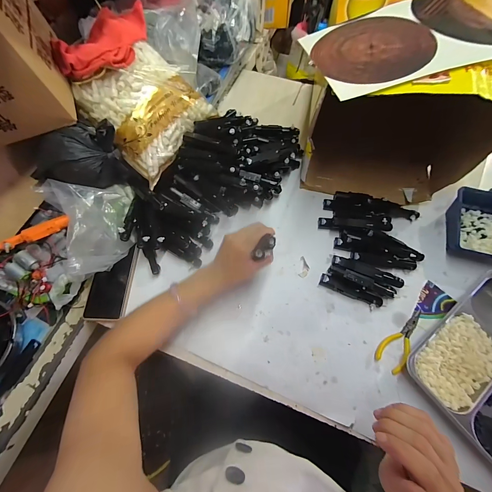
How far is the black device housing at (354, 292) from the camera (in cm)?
47.7
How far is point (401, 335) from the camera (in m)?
0.434
